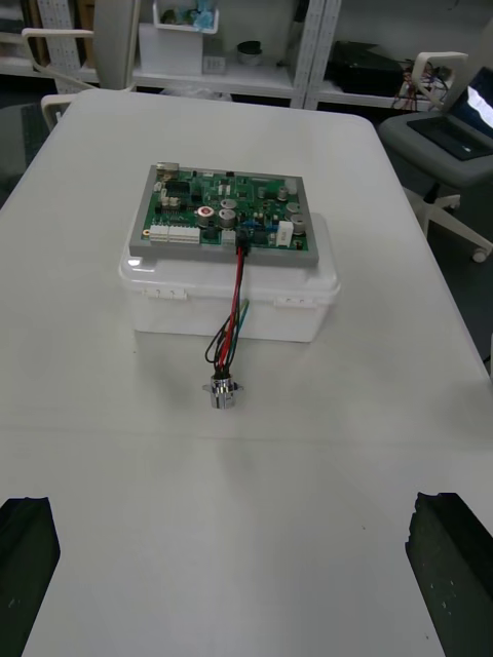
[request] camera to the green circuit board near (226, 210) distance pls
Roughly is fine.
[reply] Its depth is about 43 centimeters.
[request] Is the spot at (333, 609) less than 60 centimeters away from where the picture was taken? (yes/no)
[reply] yes
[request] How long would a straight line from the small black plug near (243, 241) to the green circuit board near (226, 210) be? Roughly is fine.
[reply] Around 5 centimeters, point to point.
